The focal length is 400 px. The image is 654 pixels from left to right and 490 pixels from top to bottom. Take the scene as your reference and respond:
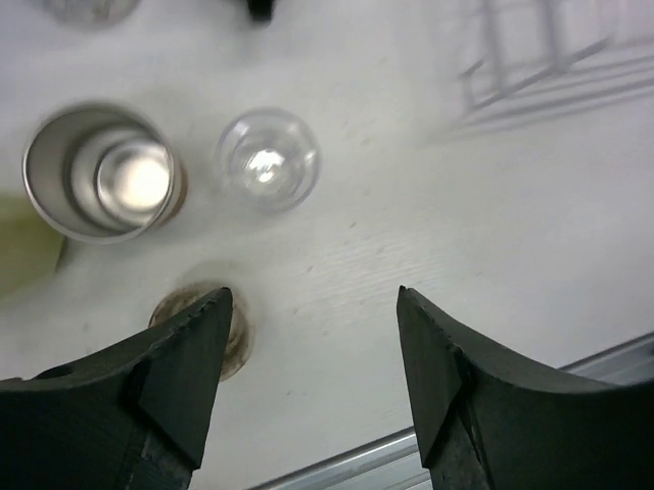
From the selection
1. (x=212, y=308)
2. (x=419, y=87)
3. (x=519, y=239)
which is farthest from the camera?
(x=519, y=239)

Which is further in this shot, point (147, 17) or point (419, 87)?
point (419, 87)

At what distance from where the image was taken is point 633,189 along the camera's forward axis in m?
0.354

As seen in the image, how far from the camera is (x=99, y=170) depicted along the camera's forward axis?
0.277m

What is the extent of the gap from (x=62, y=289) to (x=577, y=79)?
44.0cm

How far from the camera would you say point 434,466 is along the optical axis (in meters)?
0.101

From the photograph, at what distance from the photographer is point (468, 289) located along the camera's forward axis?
1.108 ft

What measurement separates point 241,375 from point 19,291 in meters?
0.170

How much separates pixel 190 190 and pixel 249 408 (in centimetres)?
17.8

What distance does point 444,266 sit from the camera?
0.332 m

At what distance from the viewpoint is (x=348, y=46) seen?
298 mm

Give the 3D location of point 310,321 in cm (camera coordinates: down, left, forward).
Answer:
(5.8, 1.9, 31.8)

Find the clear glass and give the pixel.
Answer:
(269, 161)

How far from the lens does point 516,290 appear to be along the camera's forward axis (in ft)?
1.134

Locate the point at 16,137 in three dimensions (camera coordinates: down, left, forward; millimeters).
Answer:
(-76, 216, 269)

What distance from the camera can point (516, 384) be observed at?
62mm

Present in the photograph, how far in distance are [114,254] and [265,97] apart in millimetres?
159

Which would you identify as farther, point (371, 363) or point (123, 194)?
point (371, 363)
